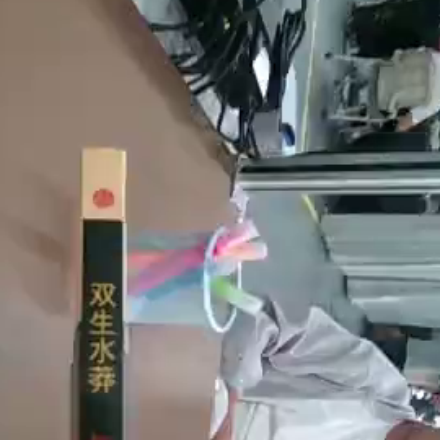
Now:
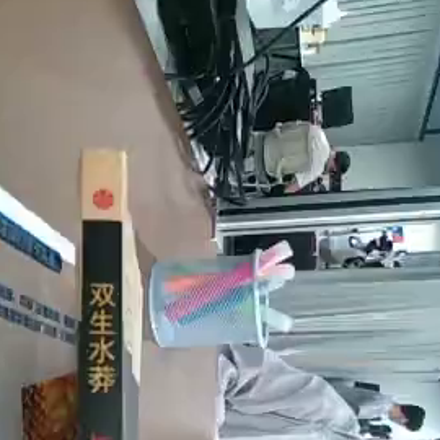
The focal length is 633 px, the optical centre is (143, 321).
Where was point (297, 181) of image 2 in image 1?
[411, 117]
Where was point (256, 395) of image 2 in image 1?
[297, 355]
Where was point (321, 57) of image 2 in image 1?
out of view
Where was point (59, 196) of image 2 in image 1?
out of view
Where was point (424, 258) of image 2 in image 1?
out of view
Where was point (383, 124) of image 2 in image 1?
out of view
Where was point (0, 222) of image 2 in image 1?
out of view
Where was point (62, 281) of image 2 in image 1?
out of view
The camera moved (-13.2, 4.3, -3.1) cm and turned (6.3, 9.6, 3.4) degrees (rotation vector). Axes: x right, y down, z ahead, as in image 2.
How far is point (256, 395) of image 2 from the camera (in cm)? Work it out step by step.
In image 1: (297, 355)
Lens distortion: small
With the camera's turn undone = (297, 355) rotated by (-6.3, -9.6, -3.4) degrees = (193, 418)
Shift in x = 193 − 256 = -63 px
Pixels from centre = 193 − 143 = 50 px
Depth = (focal length × move right − pixels from centre × move ahead) / shift = (633 × (-13.2) − 50 × (-3.1)) / (-63) = (-8355.6 − (-155)) / (-63) = -8200.6 / (-63) = 130.2 cm
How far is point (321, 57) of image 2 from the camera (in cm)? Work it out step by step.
In image 1: out of view, so can't triangulate
Depth ≈ 593.9 cm
